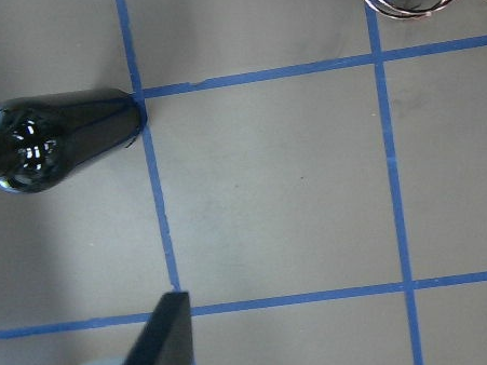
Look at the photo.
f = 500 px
The forward offset of the bottle at column 27, row 144 from the gripper's fingertips along the gripper's axis is 18.9 cm.
To line the gripper up with the bottle at column 27, row 144, it needs to move 20.2 cm left.
Viewed through the wrist-mounted camera, the bottle at column 27, row 144 is displaced vertically from the gripper's boresight by 1.8 cm up.
